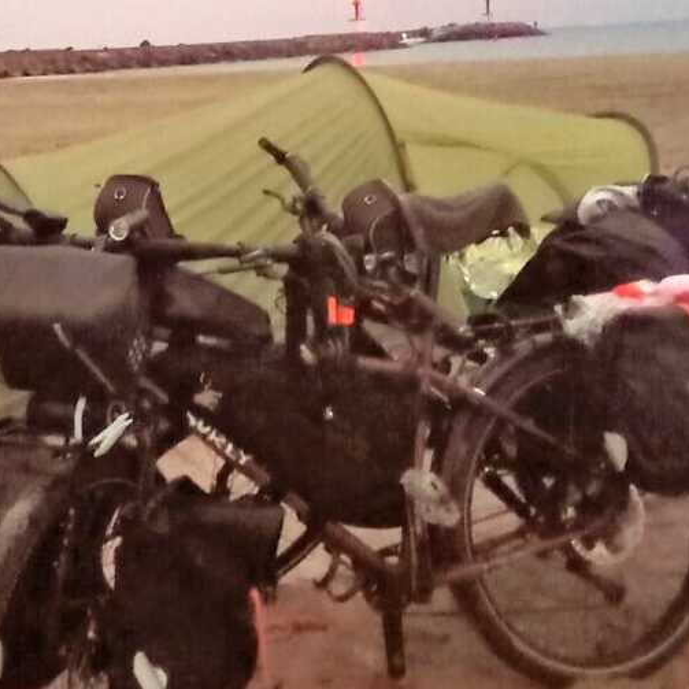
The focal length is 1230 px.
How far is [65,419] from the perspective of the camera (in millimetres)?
2363

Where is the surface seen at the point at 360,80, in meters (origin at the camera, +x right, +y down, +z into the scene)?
(0.08, -1.29, 5.97)

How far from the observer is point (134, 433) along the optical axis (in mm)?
2429

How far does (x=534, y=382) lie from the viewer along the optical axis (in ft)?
9.76

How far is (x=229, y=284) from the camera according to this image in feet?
16.3

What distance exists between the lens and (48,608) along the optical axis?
7.53ft

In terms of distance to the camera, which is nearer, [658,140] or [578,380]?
[578,380]

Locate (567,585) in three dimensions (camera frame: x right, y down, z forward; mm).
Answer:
(616, 667, 3551)

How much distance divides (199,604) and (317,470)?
48 centimetres

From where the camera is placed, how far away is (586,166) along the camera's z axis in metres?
6.77

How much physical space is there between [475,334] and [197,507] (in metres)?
0.87

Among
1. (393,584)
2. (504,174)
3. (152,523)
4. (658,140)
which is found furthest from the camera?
(658,140)

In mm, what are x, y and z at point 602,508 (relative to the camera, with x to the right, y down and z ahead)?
(628, 400, 3130)

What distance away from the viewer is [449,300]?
17.5 ft

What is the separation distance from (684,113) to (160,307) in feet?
58.2

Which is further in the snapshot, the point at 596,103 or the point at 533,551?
the point at 596,103

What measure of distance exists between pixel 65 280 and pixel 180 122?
3.55 meters

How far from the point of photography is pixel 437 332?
294cm

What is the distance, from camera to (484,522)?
310 cm

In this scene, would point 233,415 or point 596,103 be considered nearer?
point 233,415

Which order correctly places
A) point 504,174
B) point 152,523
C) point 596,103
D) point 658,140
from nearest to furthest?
point 152,523 < point 504,174 < point 658,140 < point 596,103

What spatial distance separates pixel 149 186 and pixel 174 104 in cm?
2695

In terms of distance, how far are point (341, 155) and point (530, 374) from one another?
288 cm
